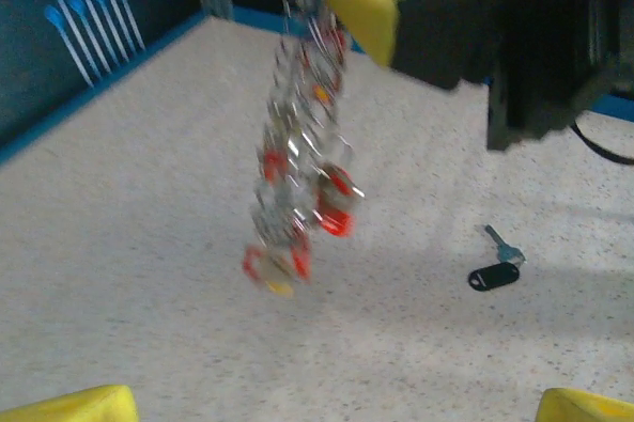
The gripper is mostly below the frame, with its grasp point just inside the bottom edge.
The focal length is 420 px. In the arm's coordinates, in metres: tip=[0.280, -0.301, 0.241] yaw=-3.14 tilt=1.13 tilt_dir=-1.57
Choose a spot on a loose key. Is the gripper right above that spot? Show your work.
Loose key: pixel (496, 274)
Where the gripper would land: below the image
Error right in the image ≈ 0.149 m
Error up in the image ≈ 0.193 m
Image right, in the arm's axes = (cos(yaw), sin(yaw)) = (cos(-3.14), sin(-3.14)) = (-1.000, -0.002)
Image up, in the arm's axes = (-sin(yaw), cos(yaw)) = (0.002, -1.000)
Move = error right × image right + error up × image up = 0.149 × (-1.000, -0.002) + 0.193 × (0.002, -1.000) = (-0.149, -0.193) m
Target = tip + move = (0.280, -0.301) + (-0.149, -0.193) = (0.131, -0.494) m
Distance to move = √((-0.149)² + (-0.193)²) = 0.244 m
Lined up (within 0.02 m)? 0.244 ≥ 0.02, so no
